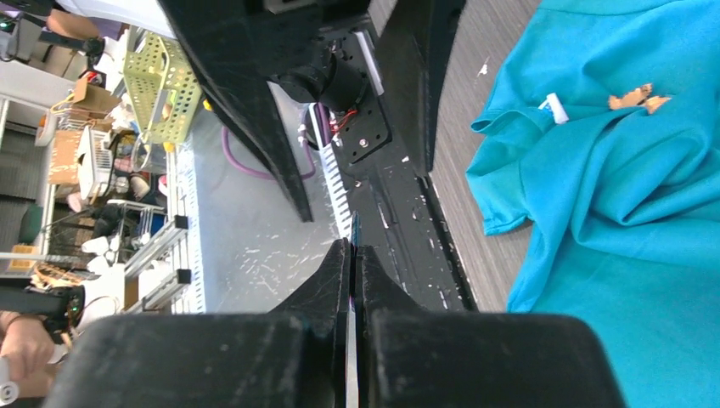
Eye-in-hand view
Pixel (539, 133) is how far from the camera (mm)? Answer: 320 millimetres or so.
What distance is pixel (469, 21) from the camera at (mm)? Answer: Roughly 416 millimetres from the viewpoint.
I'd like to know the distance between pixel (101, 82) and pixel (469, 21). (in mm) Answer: My estimate is 4115 millimetres.
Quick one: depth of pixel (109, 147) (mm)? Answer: Maybe 2565 millimetres.
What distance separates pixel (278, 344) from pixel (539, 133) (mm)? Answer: It's about 338 millimetres.
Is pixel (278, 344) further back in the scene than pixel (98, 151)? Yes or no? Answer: no
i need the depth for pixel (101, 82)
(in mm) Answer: 3457 millimetres.
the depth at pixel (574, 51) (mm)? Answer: Close to 332 millimetres.
